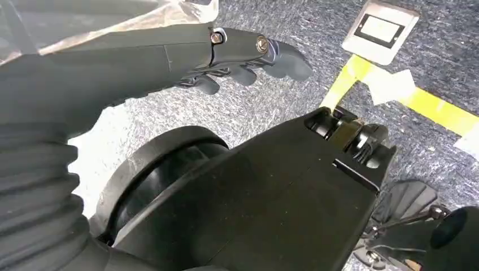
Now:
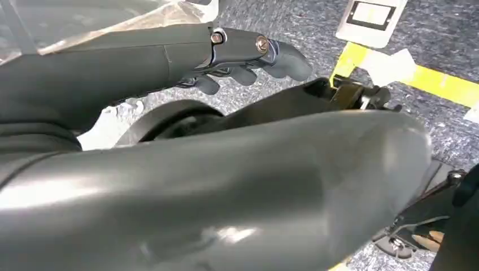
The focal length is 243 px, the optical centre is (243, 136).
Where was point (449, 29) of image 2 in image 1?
[453, 56]
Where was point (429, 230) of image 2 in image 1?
[405, 258]
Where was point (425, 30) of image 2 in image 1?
[430, 54]
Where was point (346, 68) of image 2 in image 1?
[348, 80]
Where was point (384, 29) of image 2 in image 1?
[390, 47]
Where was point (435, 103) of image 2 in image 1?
[428, 127]
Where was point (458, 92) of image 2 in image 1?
[452, 119]
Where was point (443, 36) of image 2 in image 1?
[445, 63]
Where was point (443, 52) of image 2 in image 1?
[444, 78]
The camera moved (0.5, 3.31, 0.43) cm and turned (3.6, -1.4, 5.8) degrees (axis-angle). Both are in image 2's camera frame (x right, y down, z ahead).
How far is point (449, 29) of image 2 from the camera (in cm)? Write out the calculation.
In image 1: (453, 56)
Lens distortion: small
With the camera's turn undone = (453, 56) rotated by (-3.6, 1.4, -5.8) degrees = (450, 50)
Disparity in y = 50 - 29 = 21 px
Pixels from centre = 50 - 136 = -86 px
Depth = (focal length * move down - pixels from centre * move ahead) / disparity = (243 * 3.31 - (-86) * 0.43) / 21 = (804.33 - (-36.98)) / 21 = 841.31 / 21 = 40.1 cm
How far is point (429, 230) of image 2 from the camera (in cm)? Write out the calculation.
In image 1: (405, 258)
Lens distortion: small
With the camera's turn undone = (405, 258) rotated by (-3.6, 1.4, -5.8) degrees = (432, 262)
Disparity in y = 262 - 230 = 32 px
Pixels from centre = 262 - 136 = 126 px
Depth = (focal length * move down - pixels from centre * move ahead) / disparity = (243 * 3.31 - 126 * 0.43) / 32 = (804.33 - 54.18) / 32 = 750.15 / 32 = 23.4 cm
